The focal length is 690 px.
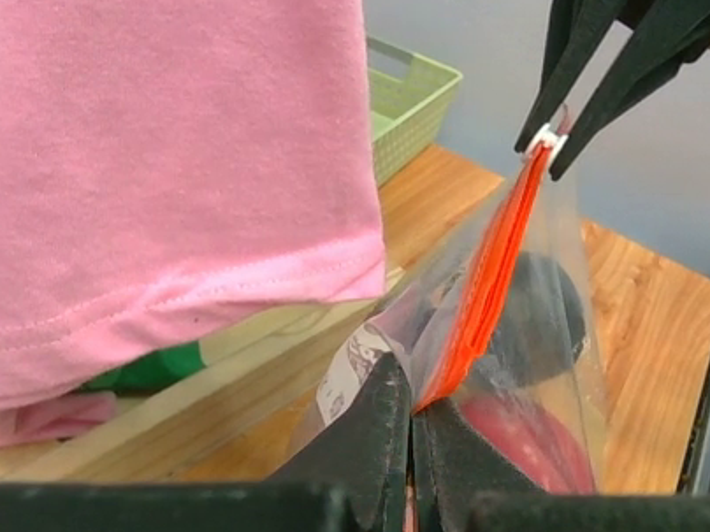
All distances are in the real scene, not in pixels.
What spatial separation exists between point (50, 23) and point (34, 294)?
6.6cm

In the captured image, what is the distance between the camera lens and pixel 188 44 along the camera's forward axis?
0.518ft

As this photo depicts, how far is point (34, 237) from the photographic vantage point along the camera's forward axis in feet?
0.551

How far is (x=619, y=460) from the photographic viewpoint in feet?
1.472

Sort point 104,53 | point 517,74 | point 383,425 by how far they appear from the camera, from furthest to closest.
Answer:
point 517,74, point 104,53, point 383,425

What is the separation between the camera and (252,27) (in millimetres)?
160

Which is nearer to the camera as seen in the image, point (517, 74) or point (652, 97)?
point (652, 97)

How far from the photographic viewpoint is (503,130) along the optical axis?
81.1cm

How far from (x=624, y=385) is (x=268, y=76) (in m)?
0.442

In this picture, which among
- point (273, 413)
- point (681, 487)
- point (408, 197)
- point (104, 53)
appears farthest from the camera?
point (408, 197)

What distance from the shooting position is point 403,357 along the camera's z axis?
14.1 cm

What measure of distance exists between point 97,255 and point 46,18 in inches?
2.26

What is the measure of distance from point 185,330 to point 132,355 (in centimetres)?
1.5

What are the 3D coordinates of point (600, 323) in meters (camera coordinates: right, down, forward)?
(0.212, 0.050, 0.577)

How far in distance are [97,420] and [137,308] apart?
21.6cm

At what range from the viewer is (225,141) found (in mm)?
173

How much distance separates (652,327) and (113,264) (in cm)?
53.1

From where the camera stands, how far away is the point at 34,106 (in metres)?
0.152

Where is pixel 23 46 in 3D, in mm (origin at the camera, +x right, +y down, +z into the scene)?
(-67, -44, 146)

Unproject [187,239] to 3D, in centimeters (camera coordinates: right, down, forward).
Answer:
(-4.3, -0.7, 18.4)

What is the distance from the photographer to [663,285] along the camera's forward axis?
660 mm

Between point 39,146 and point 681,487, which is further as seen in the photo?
point 681,487

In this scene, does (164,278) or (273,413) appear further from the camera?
(273,413)
